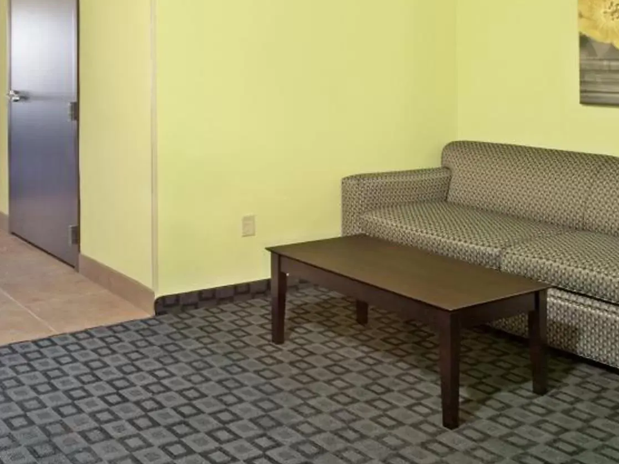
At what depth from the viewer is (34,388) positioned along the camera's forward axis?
10.8ft

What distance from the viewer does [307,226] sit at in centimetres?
500

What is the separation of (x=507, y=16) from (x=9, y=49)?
10.6 ft

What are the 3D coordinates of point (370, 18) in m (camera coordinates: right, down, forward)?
(0.32, -1.15, 5.09)

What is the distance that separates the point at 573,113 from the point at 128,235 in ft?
8.00

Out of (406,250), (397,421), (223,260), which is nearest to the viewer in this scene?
(397,421)

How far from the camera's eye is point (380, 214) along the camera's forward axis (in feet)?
15.3

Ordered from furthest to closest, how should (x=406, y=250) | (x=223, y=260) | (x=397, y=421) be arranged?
(x=223, y=260), (x=406, y=250), (x=397, y=421)

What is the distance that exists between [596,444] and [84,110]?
3.34 metres

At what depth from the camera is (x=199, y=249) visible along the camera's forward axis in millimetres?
4593

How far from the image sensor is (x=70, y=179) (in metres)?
5.27

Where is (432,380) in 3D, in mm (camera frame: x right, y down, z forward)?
(476, 589, 3540)

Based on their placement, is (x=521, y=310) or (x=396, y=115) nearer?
(x=521, y=310)

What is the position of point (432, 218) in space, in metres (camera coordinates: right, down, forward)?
(0.60, -0.06, 4.55)

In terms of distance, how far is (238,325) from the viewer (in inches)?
167

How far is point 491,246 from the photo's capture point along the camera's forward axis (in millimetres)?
4078

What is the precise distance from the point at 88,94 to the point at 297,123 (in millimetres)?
1185

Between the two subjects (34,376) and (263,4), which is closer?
(34,376)

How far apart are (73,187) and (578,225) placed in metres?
2.79

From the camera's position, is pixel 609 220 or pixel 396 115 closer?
pixel 609 220

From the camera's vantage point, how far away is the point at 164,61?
4.35 m

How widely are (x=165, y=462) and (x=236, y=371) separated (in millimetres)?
905

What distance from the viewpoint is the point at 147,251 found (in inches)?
176
